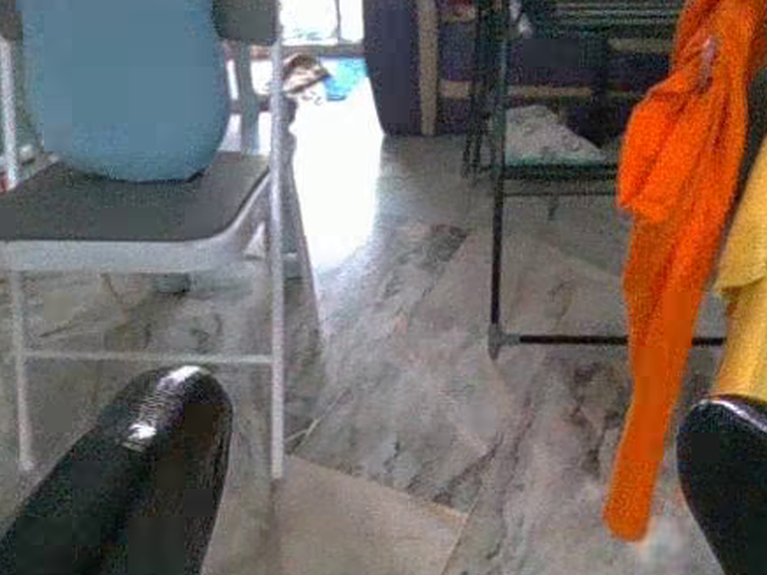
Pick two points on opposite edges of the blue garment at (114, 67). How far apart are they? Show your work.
True span ~ 26.4 cm
Edges: (25, 67), (224, 67)
Apparent span = 224 - 25 = 199 px
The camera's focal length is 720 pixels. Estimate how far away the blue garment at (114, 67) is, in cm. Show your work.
Depth = focal length * true span / apparent span = 720 * 26.4 / 199 = 95.5 cm
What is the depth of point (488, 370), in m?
1.276
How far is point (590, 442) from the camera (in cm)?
114.0
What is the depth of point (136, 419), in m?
0.079
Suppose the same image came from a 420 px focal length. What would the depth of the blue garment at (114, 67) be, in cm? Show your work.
Depth = focal length * true span / apparent span = 420 * 26.4 / 199 = 55.7 cm
